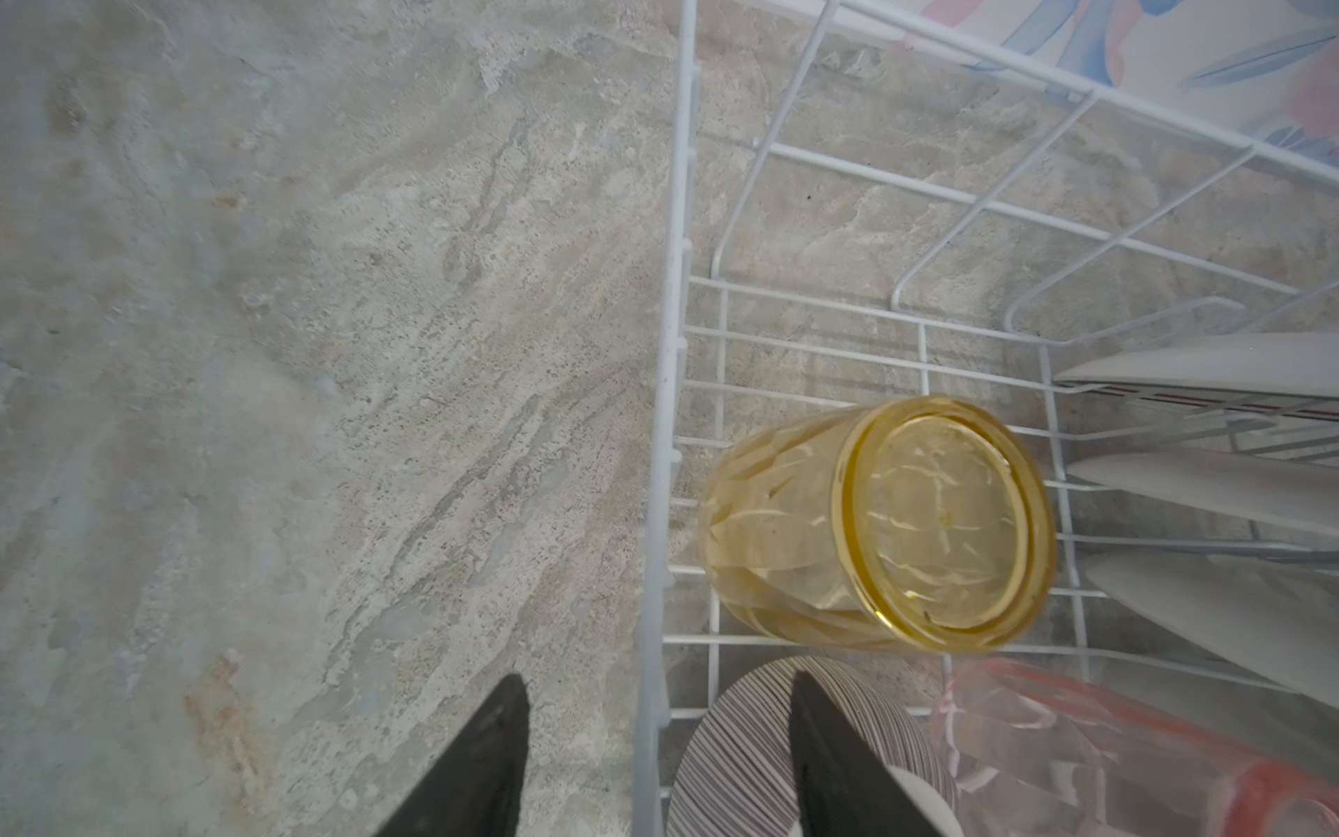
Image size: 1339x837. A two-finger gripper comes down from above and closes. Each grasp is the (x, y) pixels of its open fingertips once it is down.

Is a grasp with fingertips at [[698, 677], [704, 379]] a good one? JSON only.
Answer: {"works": false, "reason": "misses"}

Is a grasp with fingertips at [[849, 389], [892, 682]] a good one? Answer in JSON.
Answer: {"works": true}

